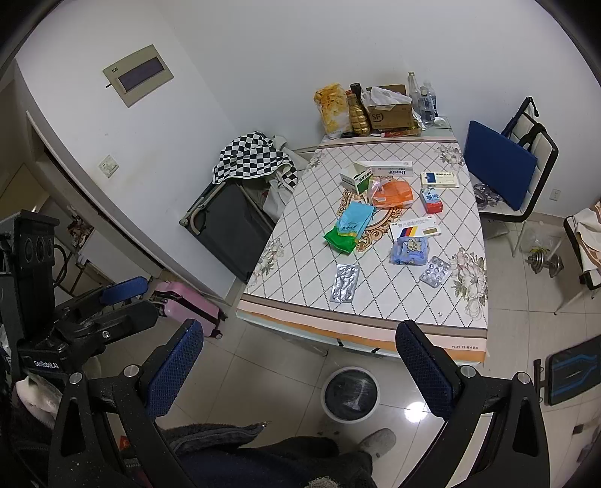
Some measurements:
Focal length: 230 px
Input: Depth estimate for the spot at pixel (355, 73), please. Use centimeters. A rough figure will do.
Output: 86 centimeters
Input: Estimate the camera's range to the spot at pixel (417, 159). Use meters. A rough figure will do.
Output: 0.75 meters
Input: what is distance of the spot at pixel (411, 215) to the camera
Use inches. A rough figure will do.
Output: 25 inches
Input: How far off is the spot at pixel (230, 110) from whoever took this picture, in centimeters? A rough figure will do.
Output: 129 centimeters
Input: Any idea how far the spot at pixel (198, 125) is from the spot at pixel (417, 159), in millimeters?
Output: 1232 millimeters
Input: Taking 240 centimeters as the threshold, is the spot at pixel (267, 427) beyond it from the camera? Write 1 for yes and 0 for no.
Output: 0
